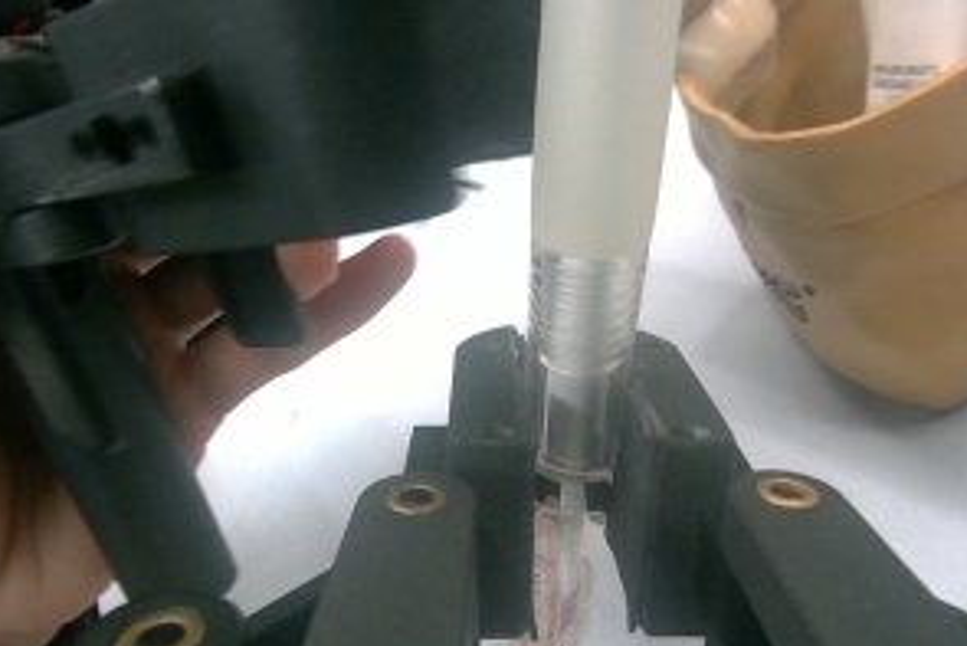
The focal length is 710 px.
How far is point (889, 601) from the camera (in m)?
0.059
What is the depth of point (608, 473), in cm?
9.5
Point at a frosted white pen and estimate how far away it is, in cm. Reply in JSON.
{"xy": [604, 37], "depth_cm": 7.0}
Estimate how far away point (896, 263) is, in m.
0.120
